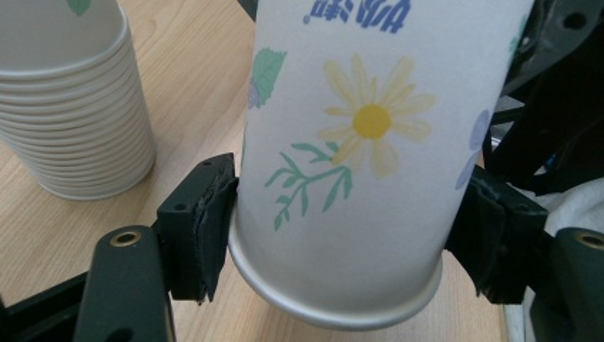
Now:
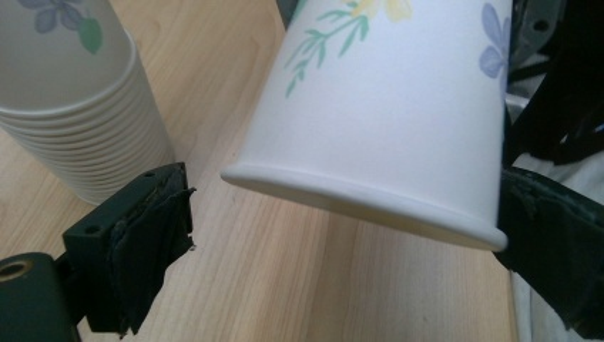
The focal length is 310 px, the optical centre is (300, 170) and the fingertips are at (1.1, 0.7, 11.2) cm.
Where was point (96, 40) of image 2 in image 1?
[83, 2]
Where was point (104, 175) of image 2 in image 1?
[75, 161]
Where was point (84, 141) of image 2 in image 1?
[57, 115]
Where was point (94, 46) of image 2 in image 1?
[81, 8]
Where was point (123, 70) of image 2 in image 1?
[110, 42]
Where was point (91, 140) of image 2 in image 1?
[66, 115]
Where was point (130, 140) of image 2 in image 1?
[109, 123]
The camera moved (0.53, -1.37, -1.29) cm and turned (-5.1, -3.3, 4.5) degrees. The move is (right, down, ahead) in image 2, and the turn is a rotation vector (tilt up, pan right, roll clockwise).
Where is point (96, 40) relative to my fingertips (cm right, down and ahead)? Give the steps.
In image 1: (83, 2)
Lens distortion: small
Without the rotation = (83, 2) rotated by (5.1, 3.3, -4.5) degrees = (85, -10)
Shift in y = -10 - 40 = -50 px
Pixels from centre = -10 - 170 = -180 px
Depth = (focal length × move down - pixels from centre × move ahead) / shift = (310 × (-1.37) - (-180) × (-1.29)) / (-50) = (-424.7 - 232.2) / (-50) = -656.9 / (-50) = 13.1 cm
Right of the camera = (x - centre x) × depth / focal length = (96 - 300) × 13.1 / 310 = -8.6 cm
Down from the camera = (y - centre y) × depth / focal length = (40 - 170) × 13.1 / 310 = -5.5 cm
From the fingertips = (right, down, depth) - fingertips = (-8.6, -5.5, 13.1) - (1.1, 0.7, 11.2) = (-9.7, -6.2, 1.9) cm
Between the fingers? no
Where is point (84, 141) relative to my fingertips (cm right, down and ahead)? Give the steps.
In image 1: (57, 115)
Lens distortion: small
Without the rotation = (57, 115) rotated by (5.1, 3.3, -4.5) degrees = (76, 107)
Shift in y = 107 - 141 = -34 px
Pixels from centre = 107 - 170 = -63 px
Depth = (focal length × move down - pixels from centre × move ahead) / shift = (310 × (-1.37) - (-63) × (-1.29)) / (-34) = (-424.7 - 81.27) / (-34) = -505.97 / (-34) = 14.9 cm
Right of the camera = (x - centre x) × depth / focal length = (84 - 300) × 14.9 / 310 = -10.4 cm
Down from the camera = (y - centre y) × depth / focal length = (141 - 170) × 14.9 / 310 = -1.4 cm
From the fingertips = (right, down, depth) - fingertips = (-10.4, -1.4, 14.9) - (1.1, 0.7, 11.2) = (-11.5, -2.1, 3.7) cm
Between the fingers? no
